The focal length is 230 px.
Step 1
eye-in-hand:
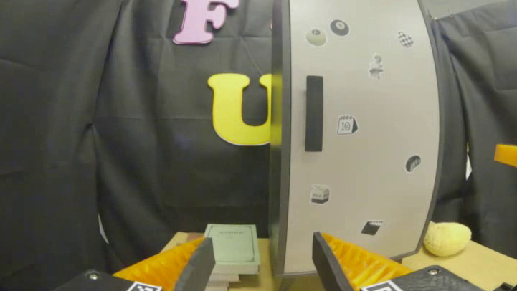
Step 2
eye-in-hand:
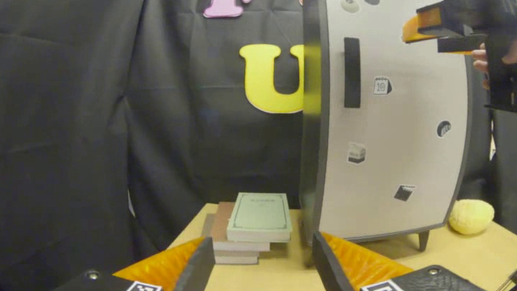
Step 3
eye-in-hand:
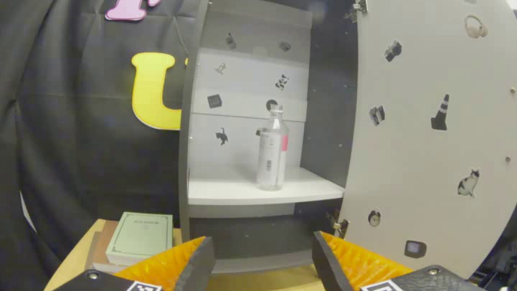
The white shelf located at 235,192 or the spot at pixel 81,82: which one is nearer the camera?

the white shelf located at 235,192

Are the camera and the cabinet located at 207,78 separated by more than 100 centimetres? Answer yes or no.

no

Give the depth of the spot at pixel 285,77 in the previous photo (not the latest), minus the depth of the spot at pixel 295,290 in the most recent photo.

36.2 centimetres

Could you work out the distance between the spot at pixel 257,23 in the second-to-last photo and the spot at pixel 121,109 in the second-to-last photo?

roughly 73.3 centimetres

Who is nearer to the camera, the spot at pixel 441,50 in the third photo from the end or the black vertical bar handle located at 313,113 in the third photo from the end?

the black vertical bar handle located at 313,113 in the third photo from the end

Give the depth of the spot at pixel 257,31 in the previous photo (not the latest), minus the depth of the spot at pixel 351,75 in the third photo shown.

37.4 centimetres

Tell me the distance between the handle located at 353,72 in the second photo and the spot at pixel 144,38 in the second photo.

roughly 91.7 centimetres

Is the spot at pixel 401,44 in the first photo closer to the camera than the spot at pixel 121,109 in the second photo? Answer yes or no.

yes

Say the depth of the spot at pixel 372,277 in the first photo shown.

roughly 8.5 centimetres

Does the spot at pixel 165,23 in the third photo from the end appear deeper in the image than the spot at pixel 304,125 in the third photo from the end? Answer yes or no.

yes

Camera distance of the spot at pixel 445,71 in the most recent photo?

roughly 25.2 centimetres

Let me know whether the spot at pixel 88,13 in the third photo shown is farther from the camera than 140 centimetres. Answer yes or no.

no

